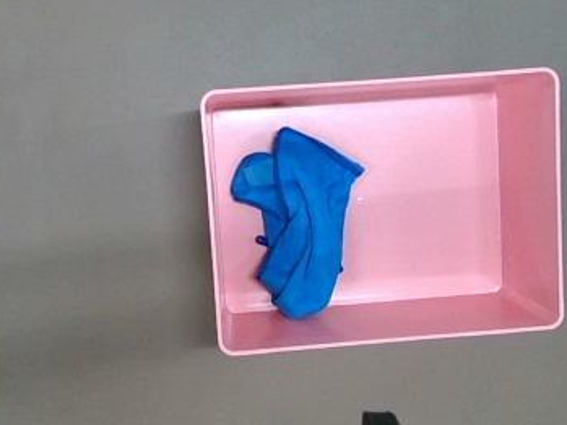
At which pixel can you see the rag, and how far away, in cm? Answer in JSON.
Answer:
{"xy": [296, 219], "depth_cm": 64.2}

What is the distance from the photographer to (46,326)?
0.645m

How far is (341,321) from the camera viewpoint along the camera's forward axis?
25.03 inches

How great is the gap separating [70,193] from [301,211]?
9.35 inches

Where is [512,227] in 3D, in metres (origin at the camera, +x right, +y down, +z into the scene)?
(0.234, 0.015, 0.674)

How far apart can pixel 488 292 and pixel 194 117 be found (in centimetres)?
36.6

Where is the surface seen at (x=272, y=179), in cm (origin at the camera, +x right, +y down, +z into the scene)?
(-1.3, -3.5, 64.9)

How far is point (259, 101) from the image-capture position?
618mm

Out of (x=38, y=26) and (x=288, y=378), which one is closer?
(x=38, y=26)

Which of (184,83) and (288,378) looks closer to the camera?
(184,83)

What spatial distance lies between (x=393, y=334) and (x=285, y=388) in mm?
152

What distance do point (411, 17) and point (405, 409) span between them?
419mm

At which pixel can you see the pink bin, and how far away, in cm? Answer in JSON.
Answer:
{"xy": [441, 195], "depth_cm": 68.3}

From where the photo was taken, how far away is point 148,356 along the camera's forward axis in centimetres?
66.3

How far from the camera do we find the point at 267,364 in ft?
2.233

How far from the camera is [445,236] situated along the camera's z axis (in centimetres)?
68.9

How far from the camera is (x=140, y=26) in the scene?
0.619 meters

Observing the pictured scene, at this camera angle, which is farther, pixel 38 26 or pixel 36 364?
pixel 36 364

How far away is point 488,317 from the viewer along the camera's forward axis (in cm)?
64.1
